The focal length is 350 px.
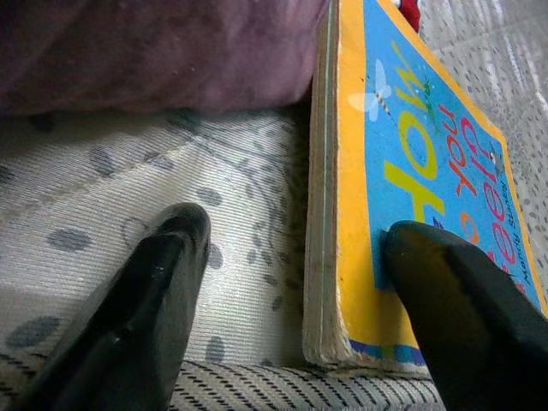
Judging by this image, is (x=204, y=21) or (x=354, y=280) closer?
(x=204, y=21)

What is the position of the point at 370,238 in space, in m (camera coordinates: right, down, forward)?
(0.029, 0.011, 0.104)

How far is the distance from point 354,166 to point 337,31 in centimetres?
5.4

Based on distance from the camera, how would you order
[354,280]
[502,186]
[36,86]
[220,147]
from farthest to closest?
[502,186], [220,147], [354,280], [36,86]

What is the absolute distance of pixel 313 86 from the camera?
0.125 metres

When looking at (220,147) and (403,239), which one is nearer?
(403,239)

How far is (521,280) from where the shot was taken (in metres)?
0.178

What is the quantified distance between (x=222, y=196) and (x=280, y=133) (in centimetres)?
3.7

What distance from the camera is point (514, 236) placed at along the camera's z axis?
0.629ft

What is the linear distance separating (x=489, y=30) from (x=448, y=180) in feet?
0.805

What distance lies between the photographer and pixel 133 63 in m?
0.071

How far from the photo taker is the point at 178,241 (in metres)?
0.074

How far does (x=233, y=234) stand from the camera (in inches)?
4.43

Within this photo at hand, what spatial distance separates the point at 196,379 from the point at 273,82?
89mm

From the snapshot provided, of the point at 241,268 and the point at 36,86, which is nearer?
the point at 36,86

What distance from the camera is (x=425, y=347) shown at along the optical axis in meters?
0.081

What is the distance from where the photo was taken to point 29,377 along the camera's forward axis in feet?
0.227

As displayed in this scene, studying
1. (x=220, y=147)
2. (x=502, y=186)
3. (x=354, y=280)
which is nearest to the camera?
(x=354, y=280)

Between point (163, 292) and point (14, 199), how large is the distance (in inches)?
1.86

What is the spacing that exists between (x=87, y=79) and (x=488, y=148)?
22.0 cm

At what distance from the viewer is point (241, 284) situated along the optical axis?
0.351 ft

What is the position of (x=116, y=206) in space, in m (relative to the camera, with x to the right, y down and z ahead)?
(-0.043, 0.001, 0.094)

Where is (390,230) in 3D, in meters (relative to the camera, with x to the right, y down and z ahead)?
(0.035, 0.008, 0.105)
